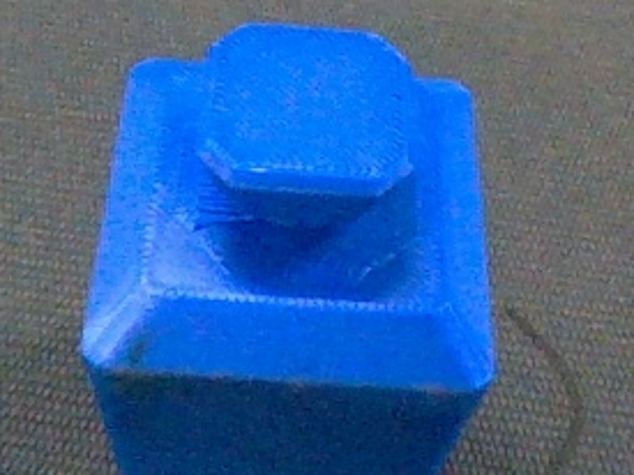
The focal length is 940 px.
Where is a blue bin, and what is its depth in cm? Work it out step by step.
Pixel: (289, 347)
Opposite edges: (94, 277), (490, 296)
Size in pixels = √((490 - 94)² + (296 - 277)²) = 396 px
True size ≈ 4.5 cm
Distance = focal length × true size / size in pixels = 940 × 4.5 / 396 = 10.7 cm
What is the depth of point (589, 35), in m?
0.237
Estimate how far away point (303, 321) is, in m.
0.102
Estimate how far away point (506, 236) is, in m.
0.200
